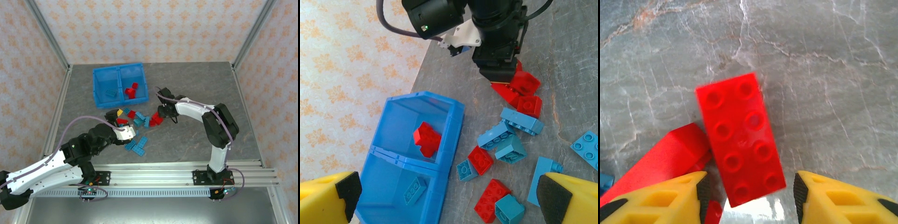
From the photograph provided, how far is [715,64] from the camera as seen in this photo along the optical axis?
0.11 metres

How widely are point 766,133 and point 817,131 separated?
44 mm

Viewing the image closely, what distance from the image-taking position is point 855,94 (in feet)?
0.36

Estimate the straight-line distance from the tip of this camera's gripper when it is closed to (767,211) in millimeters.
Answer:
40

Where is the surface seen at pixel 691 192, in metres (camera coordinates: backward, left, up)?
(-0.069, 0.023, -0.031)

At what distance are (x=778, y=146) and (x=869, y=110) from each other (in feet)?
0.19

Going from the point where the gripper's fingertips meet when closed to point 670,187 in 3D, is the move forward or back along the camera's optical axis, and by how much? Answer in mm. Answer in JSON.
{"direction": "back", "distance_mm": 22}

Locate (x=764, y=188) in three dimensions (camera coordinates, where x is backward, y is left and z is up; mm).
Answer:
(-86, -6, -37)

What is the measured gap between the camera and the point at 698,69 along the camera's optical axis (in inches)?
4.45

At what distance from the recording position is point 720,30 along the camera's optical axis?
11.1 centimetres

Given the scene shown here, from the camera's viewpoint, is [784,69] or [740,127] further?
[784,69]

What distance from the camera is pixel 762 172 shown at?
84 millimetres

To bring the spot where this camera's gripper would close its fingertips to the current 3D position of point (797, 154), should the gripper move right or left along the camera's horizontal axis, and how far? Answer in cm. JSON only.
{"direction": "right", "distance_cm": 2.8}

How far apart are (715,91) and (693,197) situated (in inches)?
1.69

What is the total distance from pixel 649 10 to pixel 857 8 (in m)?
0.13

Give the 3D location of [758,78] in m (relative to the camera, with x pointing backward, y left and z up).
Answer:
(-0.111, -0.004, 0.020)

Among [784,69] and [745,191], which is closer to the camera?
[745,191]

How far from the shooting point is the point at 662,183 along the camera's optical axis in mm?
74

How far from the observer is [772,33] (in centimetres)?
10.9

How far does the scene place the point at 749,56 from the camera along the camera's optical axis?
0.364ft

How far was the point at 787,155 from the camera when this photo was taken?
4.47 inches

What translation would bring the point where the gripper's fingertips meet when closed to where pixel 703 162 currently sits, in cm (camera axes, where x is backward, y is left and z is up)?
(-0.3, 2.6, 0.8)

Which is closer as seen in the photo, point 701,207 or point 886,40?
point 701,207

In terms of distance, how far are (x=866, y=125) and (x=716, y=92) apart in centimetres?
9.2

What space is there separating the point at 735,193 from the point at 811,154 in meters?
0.06
